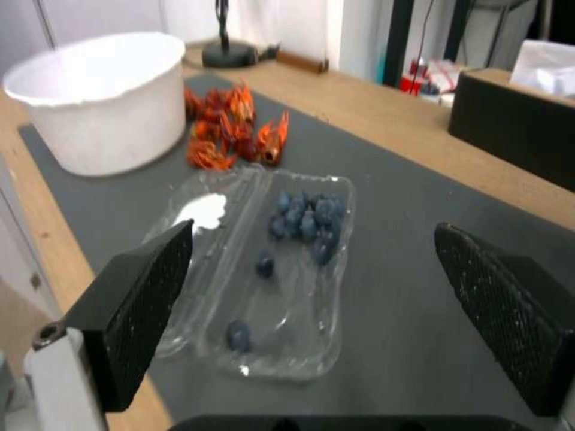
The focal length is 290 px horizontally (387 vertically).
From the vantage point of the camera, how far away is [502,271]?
8.4cm

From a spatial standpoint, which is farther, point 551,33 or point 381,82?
point 551,33

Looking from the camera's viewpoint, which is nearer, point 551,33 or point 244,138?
point 244,138

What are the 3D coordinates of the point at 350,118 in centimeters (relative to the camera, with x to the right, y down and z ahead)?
(11.8, -13.9, 54.3)

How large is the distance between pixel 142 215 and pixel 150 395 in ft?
0.597

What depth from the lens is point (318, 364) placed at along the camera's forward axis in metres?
0.225

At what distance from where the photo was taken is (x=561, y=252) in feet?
1.019

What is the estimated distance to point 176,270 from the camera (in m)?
0.103

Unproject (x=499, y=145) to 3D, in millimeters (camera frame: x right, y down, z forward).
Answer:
(330, -85, 446)

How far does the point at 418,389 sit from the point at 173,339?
0.193m

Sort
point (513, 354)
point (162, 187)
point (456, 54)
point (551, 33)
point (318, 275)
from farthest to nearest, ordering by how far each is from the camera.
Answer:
point (551, 33)
point (456, 54)
point (162, 187)
point (318, 275)
point (513, 354)

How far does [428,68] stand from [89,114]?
1041mm

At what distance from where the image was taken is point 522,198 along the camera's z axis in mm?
379

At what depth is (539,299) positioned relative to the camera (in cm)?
7.4

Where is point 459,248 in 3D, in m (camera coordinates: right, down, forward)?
(0.061, 0.008, 0.103)

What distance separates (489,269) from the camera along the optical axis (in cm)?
8.8

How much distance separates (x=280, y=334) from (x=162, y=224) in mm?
176

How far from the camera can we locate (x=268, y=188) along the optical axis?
375mm

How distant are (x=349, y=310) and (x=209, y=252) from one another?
13.4 centimetres

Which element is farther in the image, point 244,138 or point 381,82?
point 381,82

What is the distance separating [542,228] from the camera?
0.336 meters

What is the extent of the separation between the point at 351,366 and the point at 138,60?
1.649 feet

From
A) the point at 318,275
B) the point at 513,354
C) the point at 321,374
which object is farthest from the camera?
the point at 318,275
